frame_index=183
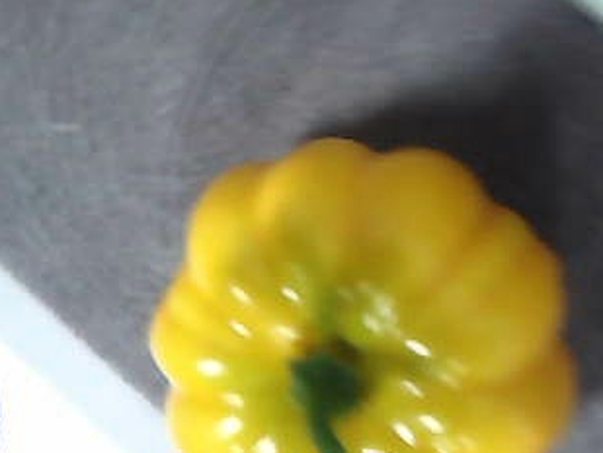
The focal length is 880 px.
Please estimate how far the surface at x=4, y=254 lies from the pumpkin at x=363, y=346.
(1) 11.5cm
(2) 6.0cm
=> 1
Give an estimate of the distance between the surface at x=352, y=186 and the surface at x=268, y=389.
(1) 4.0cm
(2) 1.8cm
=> 1
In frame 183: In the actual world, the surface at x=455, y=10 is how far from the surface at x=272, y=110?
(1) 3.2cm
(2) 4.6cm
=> 2
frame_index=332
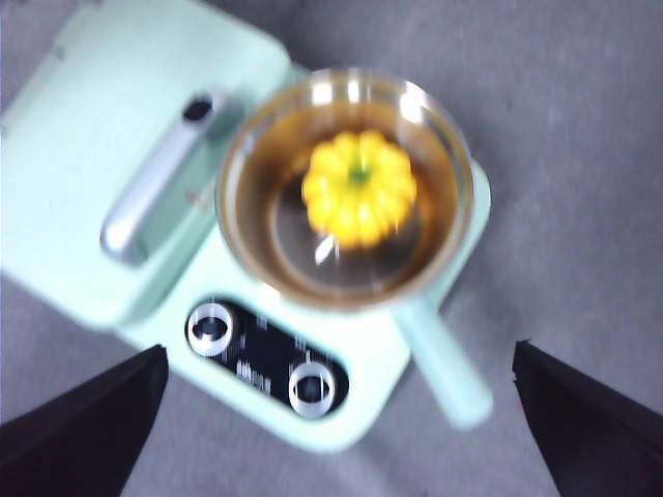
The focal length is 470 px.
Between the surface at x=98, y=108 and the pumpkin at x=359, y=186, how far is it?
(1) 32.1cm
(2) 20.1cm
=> 2
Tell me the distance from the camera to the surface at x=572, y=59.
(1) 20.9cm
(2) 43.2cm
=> 2
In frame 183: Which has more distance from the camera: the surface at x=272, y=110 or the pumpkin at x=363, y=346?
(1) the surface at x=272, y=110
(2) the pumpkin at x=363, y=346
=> 1
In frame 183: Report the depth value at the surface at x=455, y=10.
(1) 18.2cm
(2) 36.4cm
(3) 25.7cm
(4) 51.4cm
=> 1
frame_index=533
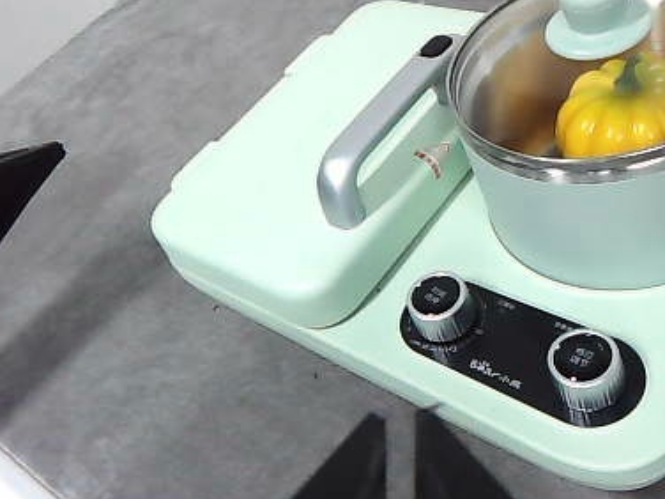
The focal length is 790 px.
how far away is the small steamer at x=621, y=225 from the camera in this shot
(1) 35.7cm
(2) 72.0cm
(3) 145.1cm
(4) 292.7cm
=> 1
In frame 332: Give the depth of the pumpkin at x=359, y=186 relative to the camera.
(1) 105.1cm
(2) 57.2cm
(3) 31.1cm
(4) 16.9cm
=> 3
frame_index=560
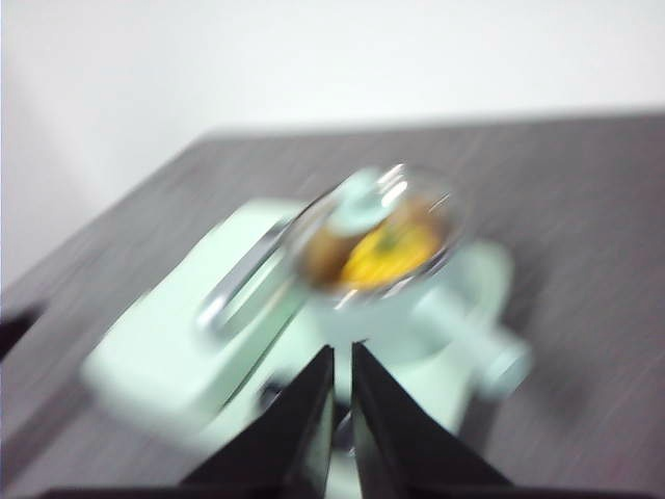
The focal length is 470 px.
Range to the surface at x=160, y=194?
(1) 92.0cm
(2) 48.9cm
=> 1
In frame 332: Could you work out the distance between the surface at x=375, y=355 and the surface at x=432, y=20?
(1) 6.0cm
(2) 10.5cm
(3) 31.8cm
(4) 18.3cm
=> 3
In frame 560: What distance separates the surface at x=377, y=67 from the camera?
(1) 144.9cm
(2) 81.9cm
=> 2
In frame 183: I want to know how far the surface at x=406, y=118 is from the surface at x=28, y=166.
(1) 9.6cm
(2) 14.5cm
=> 1
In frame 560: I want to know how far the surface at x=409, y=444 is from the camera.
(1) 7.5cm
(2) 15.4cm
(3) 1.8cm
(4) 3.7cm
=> 1
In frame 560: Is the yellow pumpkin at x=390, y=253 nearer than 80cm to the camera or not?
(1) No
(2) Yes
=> 2
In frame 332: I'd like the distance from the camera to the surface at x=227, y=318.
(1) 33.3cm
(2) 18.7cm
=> 1
